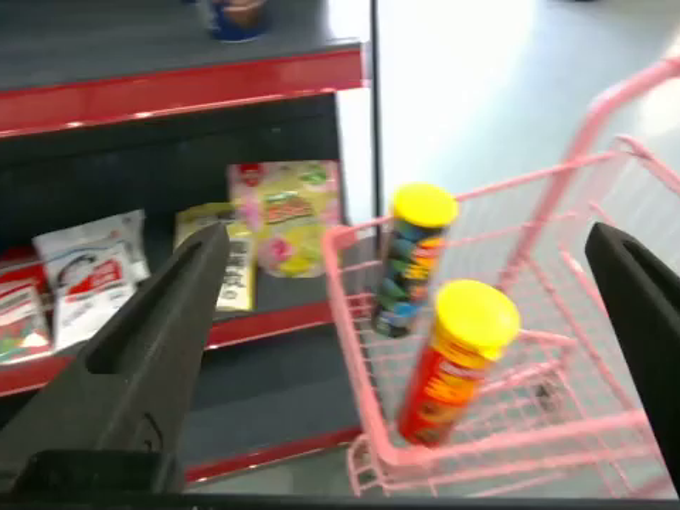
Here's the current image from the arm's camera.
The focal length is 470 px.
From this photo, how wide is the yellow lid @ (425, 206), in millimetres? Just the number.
67
